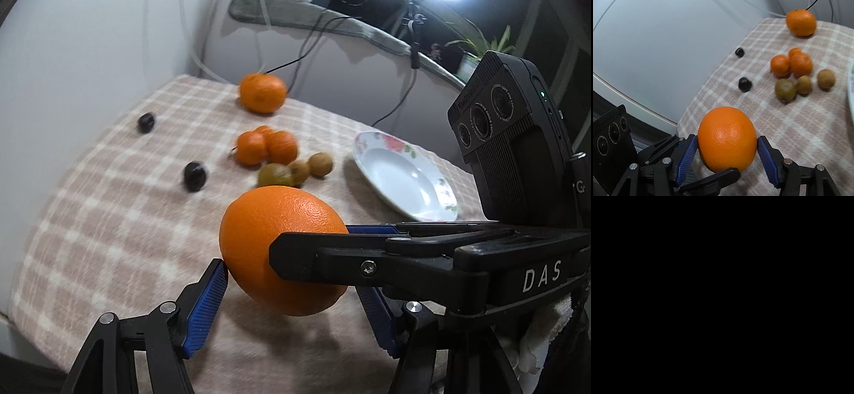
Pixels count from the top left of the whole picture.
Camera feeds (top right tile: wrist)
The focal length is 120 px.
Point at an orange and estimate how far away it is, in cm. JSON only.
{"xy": [727, 133], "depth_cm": 10.2}
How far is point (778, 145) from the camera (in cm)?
13.7
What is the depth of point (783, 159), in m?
0.076
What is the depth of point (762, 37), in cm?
26.8
